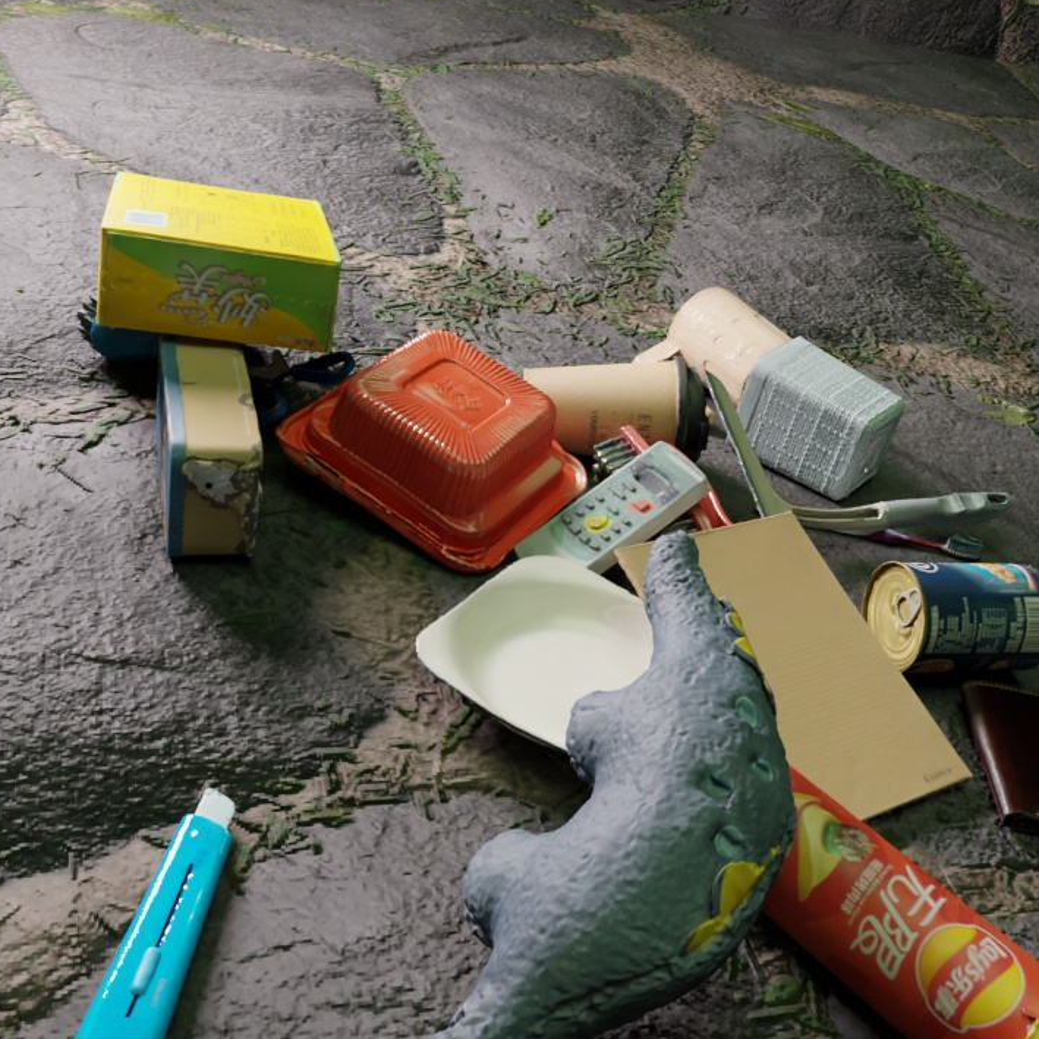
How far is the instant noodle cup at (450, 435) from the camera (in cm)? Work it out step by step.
Edge pixels: (347, 380), (552, 518)
True size across the line of sight ≈ 17.4 cm
Size in pixels = √((552 - 347)² + (518 - 380)²) = 247 px
Focal length ≈ 1340 px
Depth = focal length × true size / size in pixels = 1340 × 17.4 / 247 = 94.4 cm
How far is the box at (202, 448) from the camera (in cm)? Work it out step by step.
Edge pixels: (205, 342), (214, 556)
True size across the line of sight ≈ 14.2 cm
Size in pixels = √((214 - 205)² + (556 - 342)²) = 214 px
Depth = focal length × true size / size in pixels = 1340 × 14.2 / 214 = 88.9 cm
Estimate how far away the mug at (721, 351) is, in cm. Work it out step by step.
Edge pixels: (633, 360), (789, 339)
True size across the line of sight ≈ 14.0 cm
Size in pixels = √((789 - 633)² + (360 - 339)²) = 157 px
Depth = focal length × true size / size in pixels = 1340 × 14.0 / 157 = 119.5 cm
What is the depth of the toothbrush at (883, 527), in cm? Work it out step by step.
Edge pixels: (783, 508), (1004, 508)
True size across the line of sight ≈ 17.4 cm
Size in pixels = 1004 - 783 = 221 px
Depth = focal length × true size / size in pixels = 1340 × 17.4 / 221 = 105.5 cm
